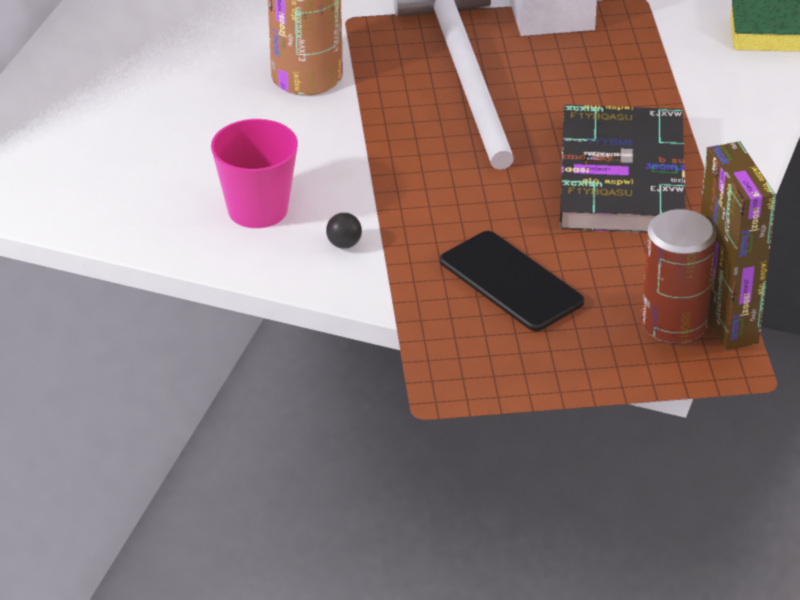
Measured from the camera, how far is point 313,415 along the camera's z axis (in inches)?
147.48

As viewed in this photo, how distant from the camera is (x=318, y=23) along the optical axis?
2.734 m

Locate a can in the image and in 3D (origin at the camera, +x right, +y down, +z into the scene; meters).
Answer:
[678, 276], at (0.267, -0.023, 2.417)

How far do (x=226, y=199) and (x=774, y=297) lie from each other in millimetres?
1453

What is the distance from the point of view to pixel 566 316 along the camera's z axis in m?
2.509

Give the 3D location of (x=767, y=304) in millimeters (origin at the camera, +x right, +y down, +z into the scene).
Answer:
(563, 7, 3863)

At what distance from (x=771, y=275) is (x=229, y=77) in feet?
4.166

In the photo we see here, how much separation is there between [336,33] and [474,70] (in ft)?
0.522

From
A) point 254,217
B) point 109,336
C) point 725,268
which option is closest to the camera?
point 725,268

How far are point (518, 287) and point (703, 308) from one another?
19.3cm

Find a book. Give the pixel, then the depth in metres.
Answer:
(620, 167), 2.656 metres

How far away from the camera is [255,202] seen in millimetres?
2589

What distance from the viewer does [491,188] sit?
2.668m

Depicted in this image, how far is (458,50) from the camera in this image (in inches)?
111.12

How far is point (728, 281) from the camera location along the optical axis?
7.952 ft

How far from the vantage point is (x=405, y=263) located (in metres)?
2.573

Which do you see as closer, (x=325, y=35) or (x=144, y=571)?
(x=325, y=35)

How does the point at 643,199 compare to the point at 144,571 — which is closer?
the point at 643,199

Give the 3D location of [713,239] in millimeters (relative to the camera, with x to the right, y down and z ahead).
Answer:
(300, -58, 2411)
